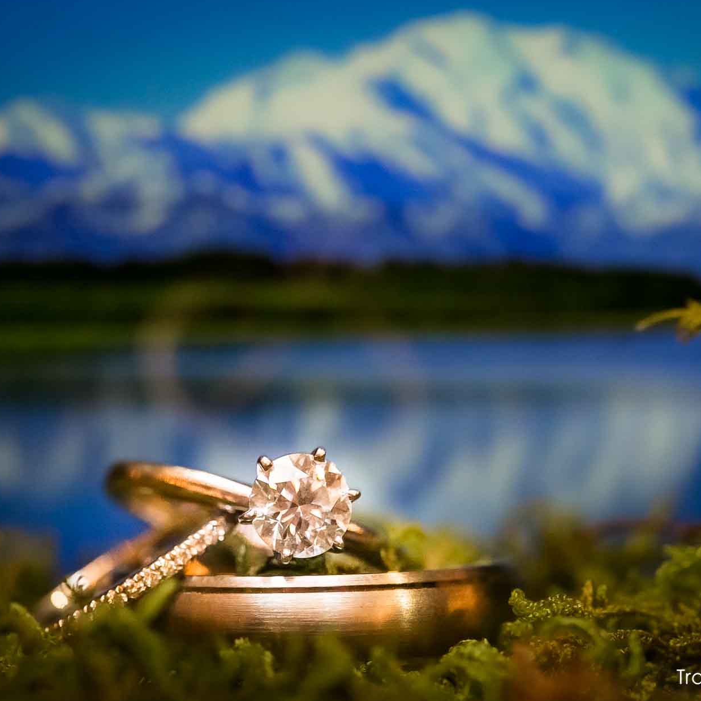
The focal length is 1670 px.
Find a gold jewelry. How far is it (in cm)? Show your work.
Position in the image: (351, 606)
Edge pixels: (167, 613), (508, 606)
Size in the image = √((508 - 167)² + (613 - 606)²) = 341 px
Physical size ≈ 2.2 cm
Depth = focal length · physical size / size in the image = 1670 · 2.2 / 341 = 10.8 cm
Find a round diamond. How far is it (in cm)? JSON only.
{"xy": [300, 505], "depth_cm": 11.0}
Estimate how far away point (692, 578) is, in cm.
11.5
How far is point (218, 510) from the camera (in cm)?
11.3
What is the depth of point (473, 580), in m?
0.11
